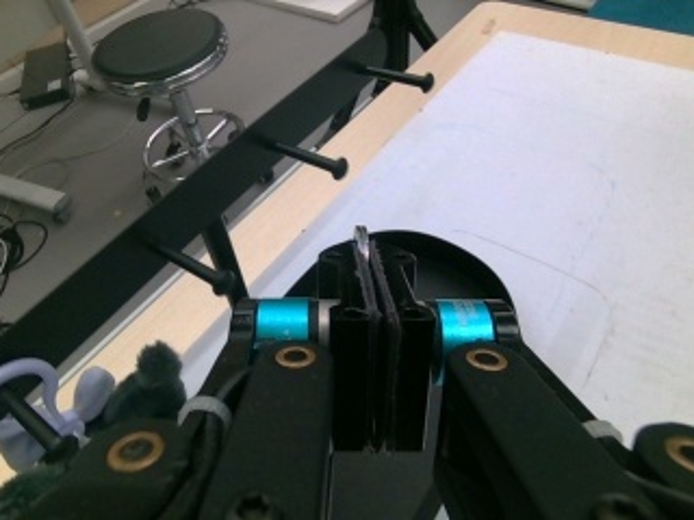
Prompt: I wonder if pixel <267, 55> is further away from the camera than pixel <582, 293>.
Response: Yep

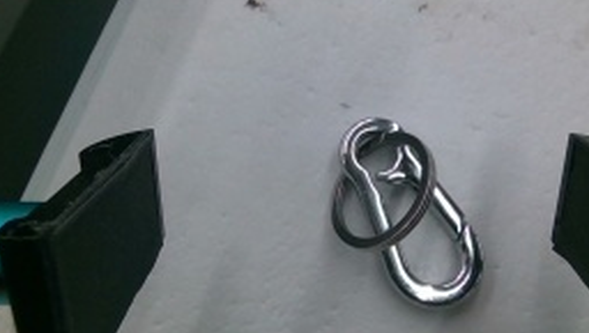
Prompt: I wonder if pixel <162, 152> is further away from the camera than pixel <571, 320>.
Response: Yep

